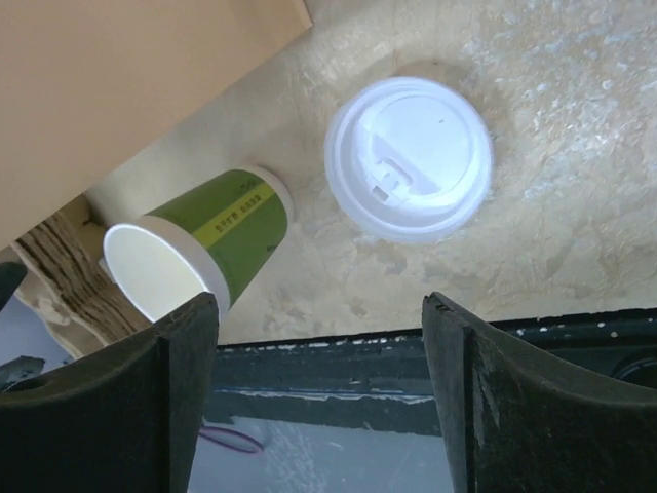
Answer up or down. In the frame, which way is the paper cup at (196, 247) from the white plastic lid?
Down.

To put the white plastic lid where the paper cup is, should it go right or left in the photo?
Left.

